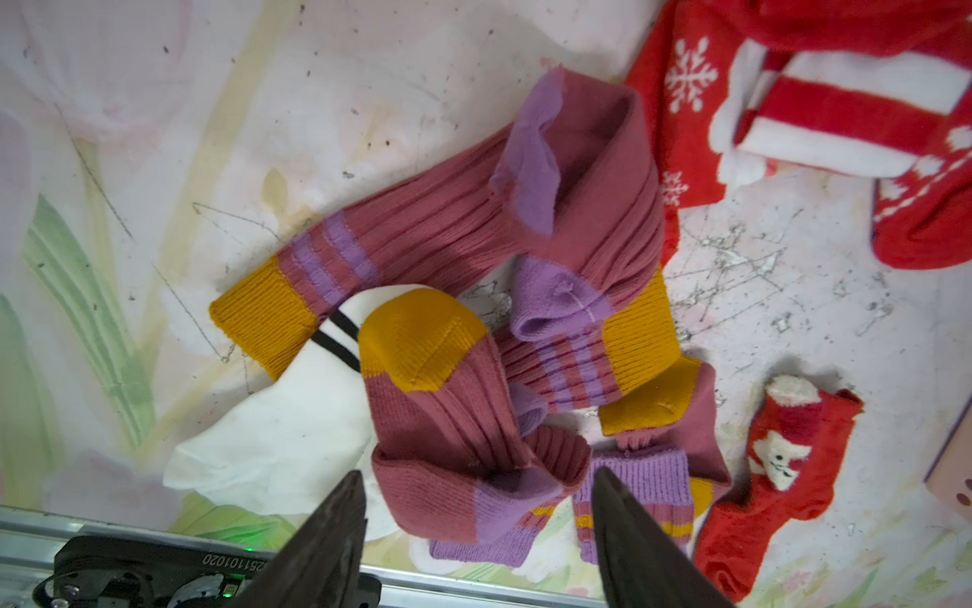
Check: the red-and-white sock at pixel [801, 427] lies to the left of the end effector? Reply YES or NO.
NO
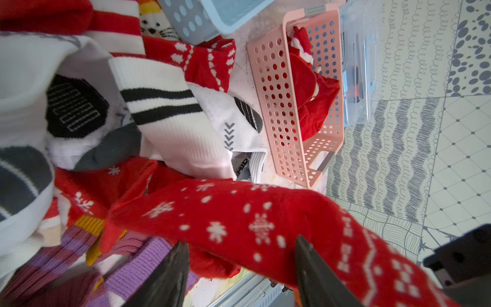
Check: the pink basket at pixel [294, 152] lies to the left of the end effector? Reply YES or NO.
NO
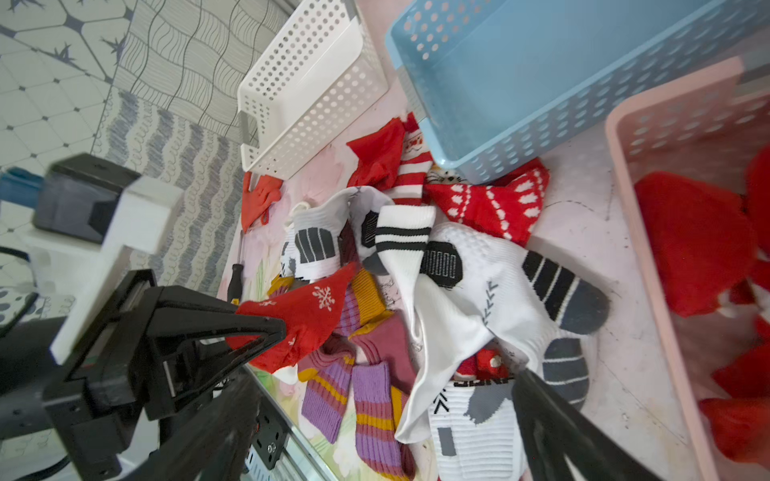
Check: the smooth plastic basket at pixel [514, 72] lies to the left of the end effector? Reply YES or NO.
NO
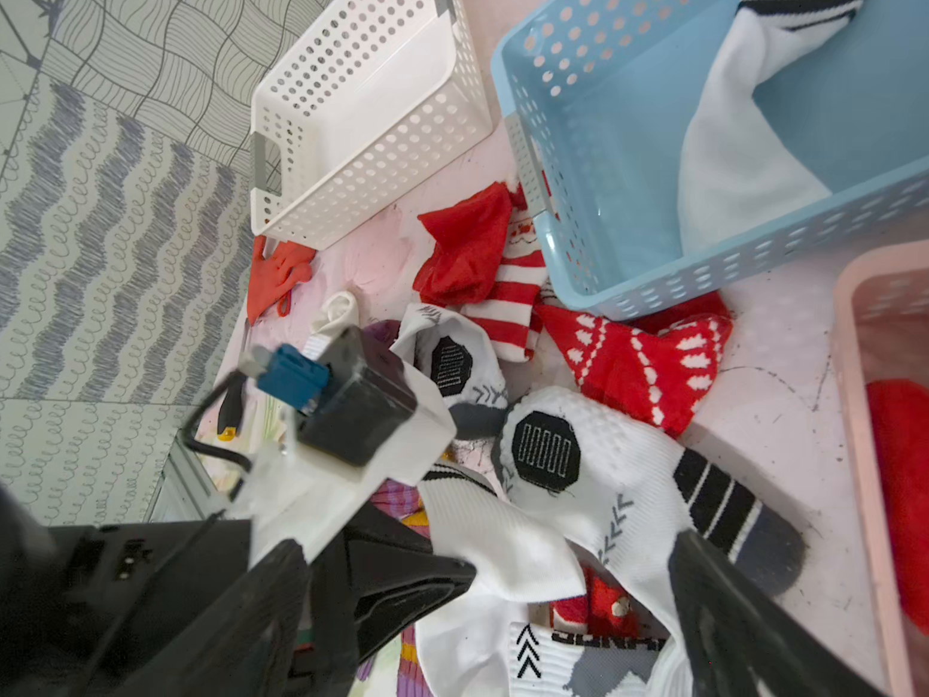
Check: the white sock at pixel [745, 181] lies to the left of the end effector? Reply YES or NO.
NO
